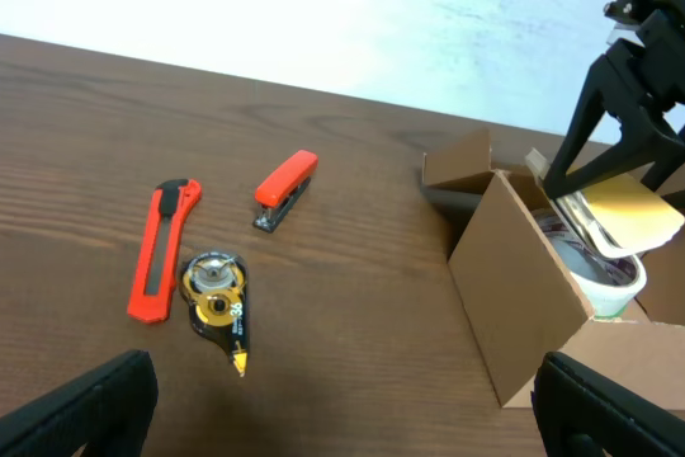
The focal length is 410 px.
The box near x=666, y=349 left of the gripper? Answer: No.
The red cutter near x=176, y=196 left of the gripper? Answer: Yes.
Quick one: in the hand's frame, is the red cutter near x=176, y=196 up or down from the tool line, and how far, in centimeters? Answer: 5.3 cm down.
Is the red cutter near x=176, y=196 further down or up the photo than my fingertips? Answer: Up.
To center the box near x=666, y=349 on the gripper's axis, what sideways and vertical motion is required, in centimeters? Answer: 19.0 cm right; 9.5 cm down.
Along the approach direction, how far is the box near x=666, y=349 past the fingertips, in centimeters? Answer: 11.2 cm.
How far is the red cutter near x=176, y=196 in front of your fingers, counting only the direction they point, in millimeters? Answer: 248 mm.
